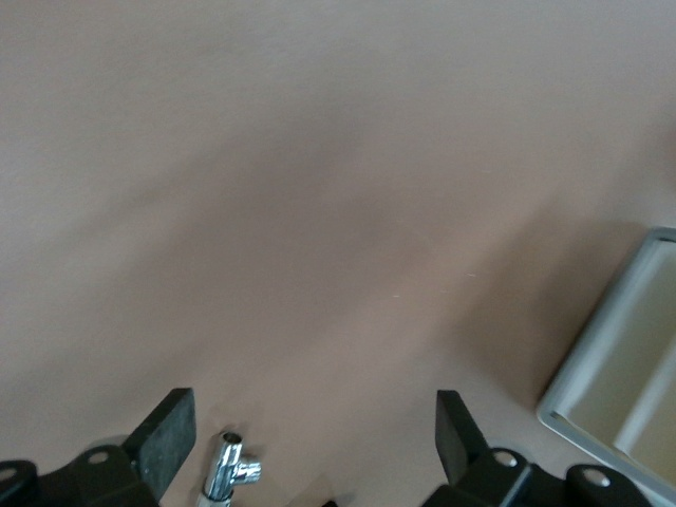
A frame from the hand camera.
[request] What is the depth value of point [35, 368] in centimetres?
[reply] About 24.0 centimeters
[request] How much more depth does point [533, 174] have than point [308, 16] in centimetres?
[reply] About 13.3 centimeters
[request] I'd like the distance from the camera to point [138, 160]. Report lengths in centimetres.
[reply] About 23.5 centimeters
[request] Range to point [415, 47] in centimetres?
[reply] About 29.6 centimeters
